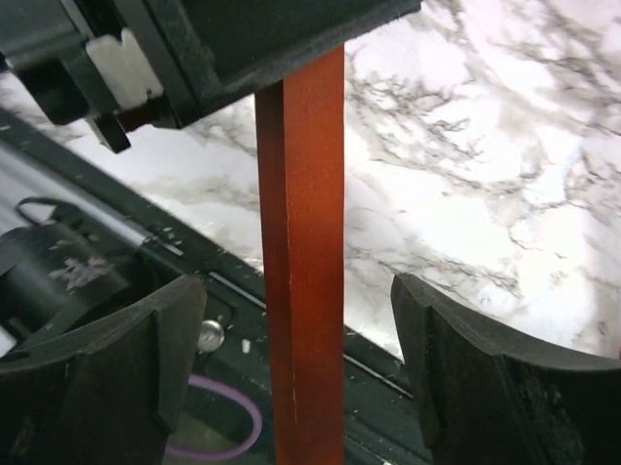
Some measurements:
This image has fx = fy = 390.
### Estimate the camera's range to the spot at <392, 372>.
35.6 centimetres

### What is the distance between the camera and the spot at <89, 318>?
23.6 centimetres

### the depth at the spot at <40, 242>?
24.1 centimetres

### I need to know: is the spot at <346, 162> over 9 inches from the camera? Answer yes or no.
yes

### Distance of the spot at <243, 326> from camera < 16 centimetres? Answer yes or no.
no

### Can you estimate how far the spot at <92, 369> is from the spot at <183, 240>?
30.0 centimetres

